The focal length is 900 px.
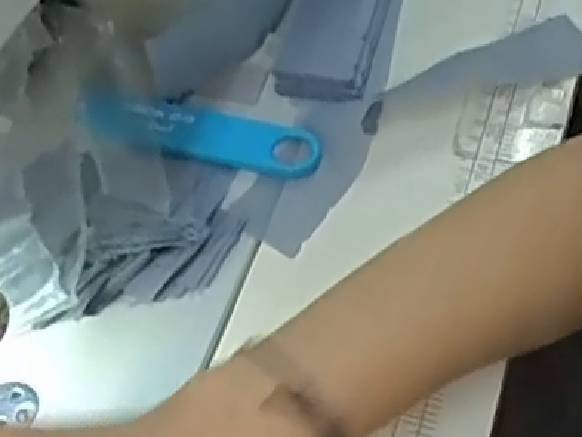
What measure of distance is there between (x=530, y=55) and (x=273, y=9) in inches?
5.22

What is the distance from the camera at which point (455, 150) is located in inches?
17.11

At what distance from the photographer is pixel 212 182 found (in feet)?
1.403

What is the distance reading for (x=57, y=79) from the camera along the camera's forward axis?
0.467 m

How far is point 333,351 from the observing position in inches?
11.89

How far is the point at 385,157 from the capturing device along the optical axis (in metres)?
0.432

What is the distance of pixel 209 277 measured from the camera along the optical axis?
407 millimetres

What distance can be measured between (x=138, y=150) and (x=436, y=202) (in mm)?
140

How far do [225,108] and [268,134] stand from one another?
0.031 metres

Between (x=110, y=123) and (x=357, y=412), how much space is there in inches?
8.72

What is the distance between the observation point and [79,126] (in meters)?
0.451

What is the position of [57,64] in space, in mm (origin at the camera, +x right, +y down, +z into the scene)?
(-113, -74, 475)

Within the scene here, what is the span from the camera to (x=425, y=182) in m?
0.427

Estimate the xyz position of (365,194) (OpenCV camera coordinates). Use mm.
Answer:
(35, -11, 425)

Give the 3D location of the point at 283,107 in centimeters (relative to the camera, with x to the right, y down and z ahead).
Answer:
(-0.3, -5.5, 46.4)

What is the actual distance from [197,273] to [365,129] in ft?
0.351

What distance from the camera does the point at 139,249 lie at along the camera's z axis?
0.406 meters

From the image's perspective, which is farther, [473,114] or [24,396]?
[473,114]

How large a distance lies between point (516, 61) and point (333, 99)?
0.304ft
